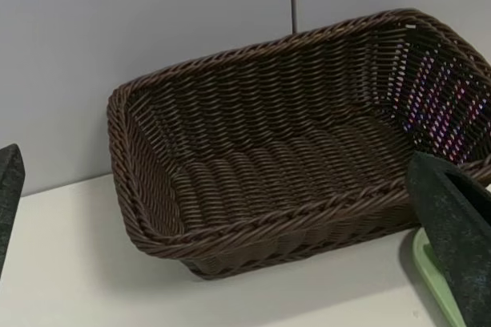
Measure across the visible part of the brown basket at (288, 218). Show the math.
Real size ≈ 19.1 cm
Opposite edges: (297, 33), (352, 244)
Size in the image = √((352 − 297)² + (244 − 33)²) = 218 px
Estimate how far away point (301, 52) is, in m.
0.464
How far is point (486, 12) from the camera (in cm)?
48.2
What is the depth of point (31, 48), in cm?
43.8
